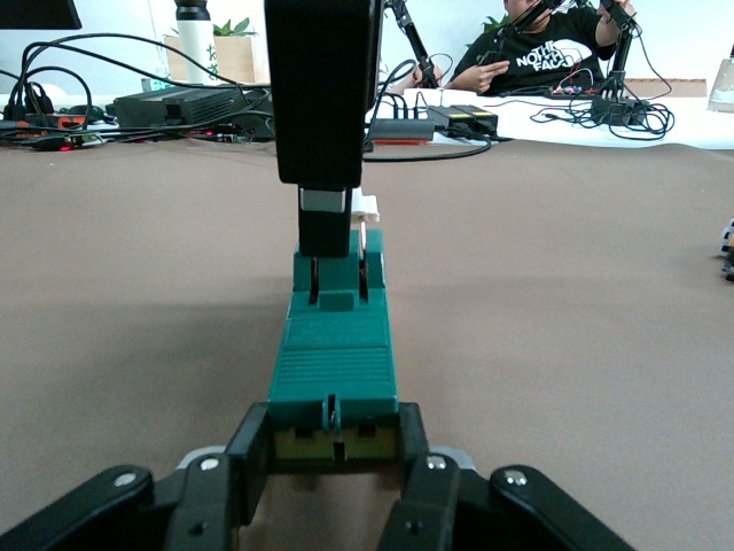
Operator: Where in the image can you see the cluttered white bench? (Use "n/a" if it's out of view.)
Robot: (x=539, y=116)
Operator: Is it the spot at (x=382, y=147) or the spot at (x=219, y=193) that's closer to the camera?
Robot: spot at (x=219, y=193)
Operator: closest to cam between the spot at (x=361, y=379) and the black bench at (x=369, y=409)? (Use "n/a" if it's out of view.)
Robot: n/a
